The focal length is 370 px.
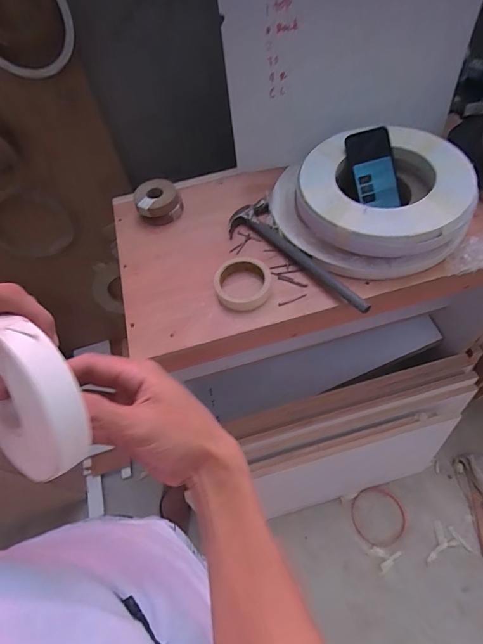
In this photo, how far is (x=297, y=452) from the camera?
3.116 ft

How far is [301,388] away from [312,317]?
2.058 ft

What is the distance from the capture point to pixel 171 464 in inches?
10.91

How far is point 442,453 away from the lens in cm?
127.7

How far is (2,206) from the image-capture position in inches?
39.11

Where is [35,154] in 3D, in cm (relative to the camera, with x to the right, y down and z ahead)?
(-52.0, -42.3, 93.9)

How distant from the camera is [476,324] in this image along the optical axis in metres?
1.02

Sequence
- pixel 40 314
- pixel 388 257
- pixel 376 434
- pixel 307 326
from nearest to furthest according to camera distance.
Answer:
pixel 40 314, pixel 388 257, pixel 307 326, pixel 376 434

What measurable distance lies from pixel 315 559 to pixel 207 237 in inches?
40.72

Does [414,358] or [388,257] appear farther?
[414,358]

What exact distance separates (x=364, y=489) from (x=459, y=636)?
427 millimetres

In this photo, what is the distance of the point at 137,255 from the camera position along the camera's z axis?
2.347 feet

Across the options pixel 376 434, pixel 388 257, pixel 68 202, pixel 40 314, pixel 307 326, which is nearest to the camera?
pixel 40 314

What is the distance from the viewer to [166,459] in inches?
10.73

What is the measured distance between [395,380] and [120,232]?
0.80 m

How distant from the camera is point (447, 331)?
1.05 m

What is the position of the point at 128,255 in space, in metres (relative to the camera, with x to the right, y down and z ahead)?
(-0.217, -0.128, 0.716)

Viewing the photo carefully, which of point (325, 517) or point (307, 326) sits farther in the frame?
point (325, 517)

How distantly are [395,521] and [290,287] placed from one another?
3.174 ft

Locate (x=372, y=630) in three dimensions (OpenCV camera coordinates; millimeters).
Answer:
(370, 871, 1052)

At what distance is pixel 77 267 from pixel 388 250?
1022mm

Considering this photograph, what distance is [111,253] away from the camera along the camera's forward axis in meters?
1.23
